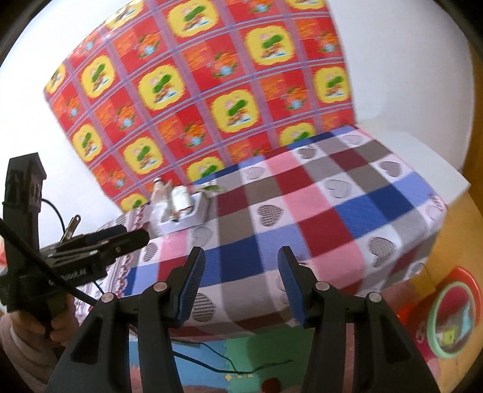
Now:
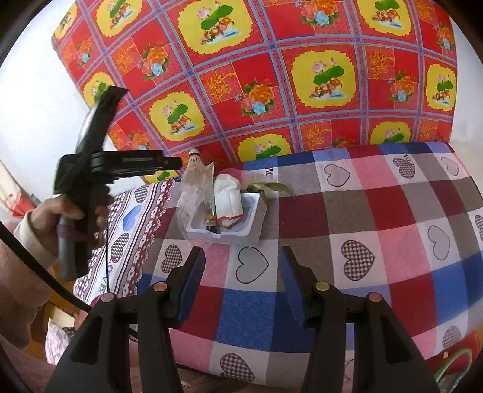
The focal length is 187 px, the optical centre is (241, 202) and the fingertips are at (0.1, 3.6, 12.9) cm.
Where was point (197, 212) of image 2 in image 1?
[163, 214]
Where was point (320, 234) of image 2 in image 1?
[243, 207]
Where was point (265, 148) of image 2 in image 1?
[205, 168]
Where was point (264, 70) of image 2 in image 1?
[196, 115]
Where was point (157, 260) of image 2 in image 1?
[140, 256]
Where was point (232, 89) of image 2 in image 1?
[177, 131]
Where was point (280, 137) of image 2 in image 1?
[214, 158]
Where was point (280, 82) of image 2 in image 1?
[207, 120]
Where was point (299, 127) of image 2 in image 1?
[225, 148]
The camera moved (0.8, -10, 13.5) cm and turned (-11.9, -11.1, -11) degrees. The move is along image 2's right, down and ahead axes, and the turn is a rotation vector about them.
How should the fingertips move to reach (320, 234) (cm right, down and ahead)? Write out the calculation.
In image 1: (243, 207)
Lens distortion: small
Without the rotation = (243, 207) rotated by (11.9, 11.1, 11) degrees = (283, 171)
Shift in y = 171 - 234 = -63 px
Pixels from centre = 171 - 202 = -31 px
Depth = (focal length · move down - pixels from centre · move ahead) / shift = (187 · (-10) - (-31) · 13.5) / (-63) = (-1870 - (-418.5)) / (-63) = -1451.5 / (-63) = 23.0 cm
Right of the camera ≈ 10.4 cm
Down from the camera ≈ 4.3 cm
Offset = (right, down, depth) - fingertips = (10.4, 4.3, 23.0) - (0.1, 3.6, 12.9) = (10.3, 0.7, 10.1) cm
Between the fingers? no
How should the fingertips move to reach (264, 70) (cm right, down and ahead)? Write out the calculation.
In image 1: (196, 115)
Lens distortion: too large to triangulate
Depth by eye ≈ 23.7 cm
Right of the camera ≈ 3.6 cm
Down from the camera ≈ -20.4 cm
Offset = (right, down, depth) - fingertips = (3.6, -20.4, 23.7) - (0.1, 3.6, 12.9) = (3.5, -24.0, 10.8) cm
Between the fingers? no
